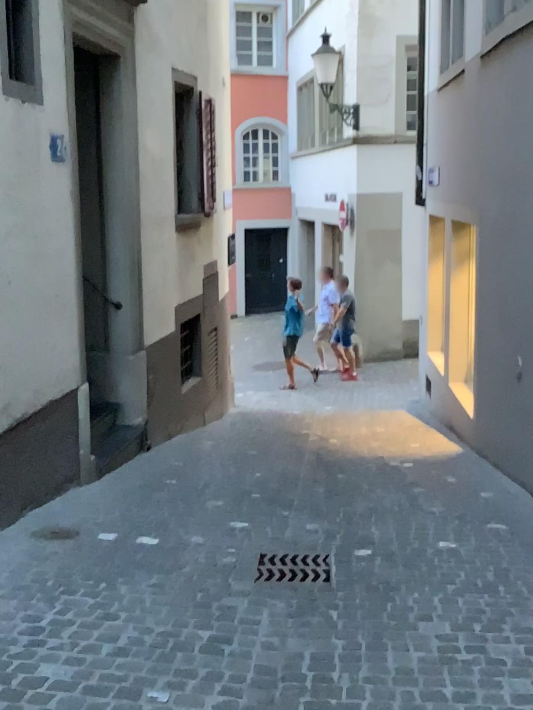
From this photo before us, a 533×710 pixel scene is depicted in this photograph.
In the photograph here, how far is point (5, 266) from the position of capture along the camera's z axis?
486 centimetres

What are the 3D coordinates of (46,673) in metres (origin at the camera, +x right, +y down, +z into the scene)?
(-0.74, 1.07, 3.07)

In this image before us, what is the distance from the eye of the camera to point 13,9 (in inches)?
190

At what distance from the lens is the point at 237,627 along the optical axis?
3.55 metres

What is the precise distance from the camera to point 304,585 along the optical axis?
4.05m

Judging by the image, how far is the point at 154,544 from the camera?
4.54 metres

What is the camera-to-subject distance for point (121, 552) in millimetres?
4378

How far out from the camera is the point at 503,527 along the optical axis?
4936 mm

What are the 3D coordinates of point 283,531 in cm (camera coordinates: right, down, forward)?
(9, 95, 487)

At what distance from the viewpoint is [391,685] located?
3.05 meters

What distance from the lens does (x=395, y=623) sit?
11.8 ft
